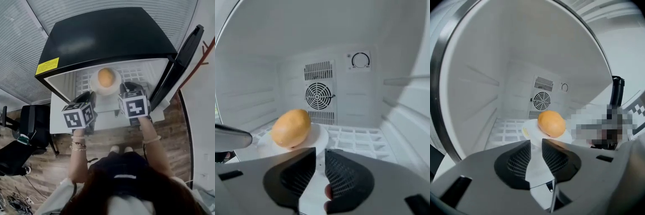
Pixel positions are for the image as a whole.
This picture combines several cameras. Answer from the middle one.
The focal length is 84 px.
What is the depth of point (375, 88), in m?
0.192
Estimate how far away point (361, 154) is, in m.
0.128
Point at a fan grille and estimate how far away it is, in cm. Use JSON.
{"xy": [319, 95], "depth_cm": 23.9}
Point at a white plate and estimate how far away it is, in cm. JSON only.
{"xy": [317, 132], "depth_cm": 19.4}
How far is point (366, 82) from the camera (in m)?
0.199
